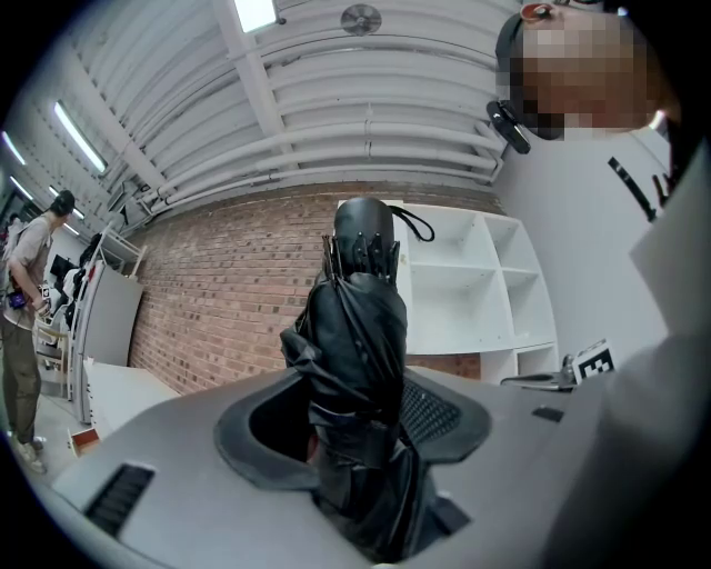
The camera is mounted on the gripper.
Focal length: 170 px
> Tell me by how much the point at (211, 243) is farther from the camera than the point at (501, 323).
0.659 metres.
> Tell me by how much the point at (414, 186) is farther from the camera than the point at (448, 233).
0.378 metres.
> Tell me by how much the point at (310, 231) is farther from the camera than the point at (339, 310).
1.026 metres.
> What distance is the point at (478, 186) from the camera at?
1.214 metres.
